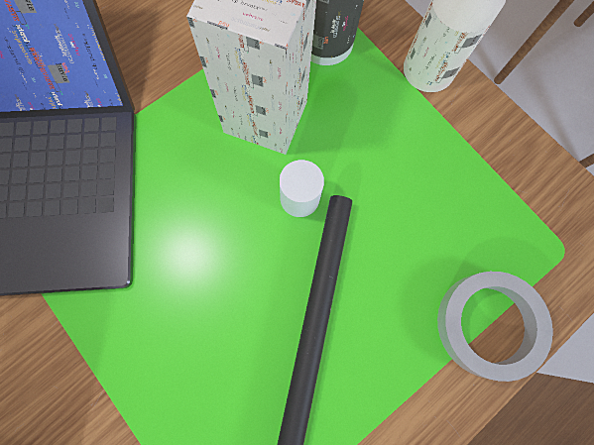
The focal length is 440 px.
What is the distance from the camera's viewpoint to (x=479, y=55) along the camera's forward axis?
4.903ft

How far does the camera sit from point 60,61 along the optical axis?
0.440 metres

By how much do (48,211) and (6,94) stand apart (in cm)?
13.4

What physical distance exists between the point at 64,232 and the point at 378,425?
38.0cm

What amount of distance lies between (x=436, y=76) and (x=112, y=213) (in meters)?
0.387

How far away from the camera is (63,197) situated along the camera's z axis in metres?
0.469

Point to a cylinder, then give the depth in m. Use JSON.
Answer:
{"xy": [300, 187], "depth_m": 0.429}

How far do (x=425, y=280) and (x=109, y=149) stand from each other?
0.375 metres

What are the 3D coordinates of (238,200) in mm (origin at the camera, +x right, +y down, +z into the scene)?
(-65, -24, 486)

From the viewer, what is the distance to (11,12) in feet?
1.308

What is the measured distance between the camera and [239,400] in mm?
437

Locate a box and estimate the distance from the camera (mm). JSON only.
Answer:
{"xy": [256, 55], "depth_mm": 330}

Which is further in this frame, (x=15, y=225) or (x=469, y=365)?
(x=15, y=225)

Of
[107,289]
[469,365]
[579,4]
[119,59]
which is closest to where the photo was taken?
[469,365]

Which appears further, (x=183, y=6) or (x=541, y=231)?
(x=183, y=6)

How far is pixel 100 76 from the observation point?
1.498 ft

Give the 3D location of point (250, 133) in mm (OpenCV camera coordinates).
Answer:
(-51, -98, 477)

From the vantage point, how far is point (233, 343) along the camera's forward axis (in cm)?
45.0

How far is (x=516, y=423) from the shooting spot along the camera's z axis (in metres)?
0.948
